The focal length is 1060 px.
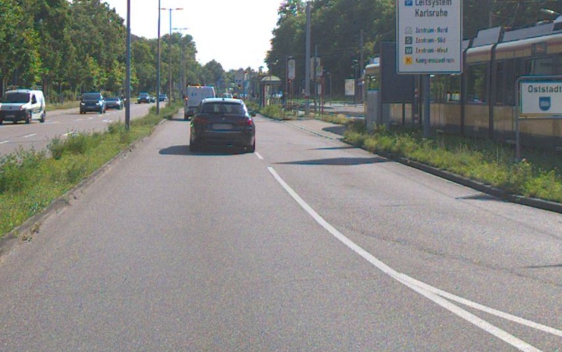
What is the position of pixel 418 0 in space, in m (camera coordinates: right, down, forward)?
(4.03, -4.91, 31.15)

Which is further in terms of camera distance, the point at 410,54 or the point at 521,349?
the point at 410,54

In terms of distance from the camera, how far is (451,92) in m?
39.4

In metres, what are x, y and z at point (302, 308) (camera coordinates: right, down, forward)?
(0.15, 0.90, 7.76)

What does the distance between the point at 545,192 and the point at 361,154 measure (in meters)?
12.1

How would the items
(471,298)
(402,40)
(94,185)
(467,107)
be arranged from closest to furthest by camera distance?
(471,298), (94,185), (402,40), (467,107)

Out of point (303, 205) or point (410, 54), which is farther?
point (410, 54)

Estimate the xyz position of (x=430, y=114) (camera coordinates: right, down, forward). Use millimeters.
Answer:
(5543, -2191, 39861)

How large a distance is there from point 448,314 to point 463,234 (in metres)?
4.79

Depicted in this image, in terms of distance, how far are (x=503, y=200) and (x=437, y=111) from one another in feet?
72.8

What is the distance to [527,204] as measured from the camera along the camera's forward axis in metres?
16.3

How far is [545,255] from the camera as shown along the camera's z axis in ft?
35.7

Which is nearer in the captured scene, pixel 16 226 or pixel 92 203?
pixel 16 226

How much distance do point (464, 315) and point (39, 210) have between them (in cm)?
685

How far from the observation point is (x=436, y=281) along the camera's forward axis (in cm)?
920

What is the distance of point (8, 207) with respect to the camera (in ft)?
42.2

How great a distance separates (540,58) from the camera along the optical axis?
3146 cm

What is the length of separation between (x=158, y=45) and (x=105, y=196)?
51196 millimetres

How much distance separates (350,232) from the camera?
489 inches

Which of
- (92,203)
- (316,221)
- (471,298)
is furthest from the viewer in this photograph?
(92,203)

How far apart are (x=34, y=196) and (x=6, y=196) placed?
16.5 inches

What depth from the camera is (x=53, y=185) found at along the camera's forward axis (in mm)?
16121

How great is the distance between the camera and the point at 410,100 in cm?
3707
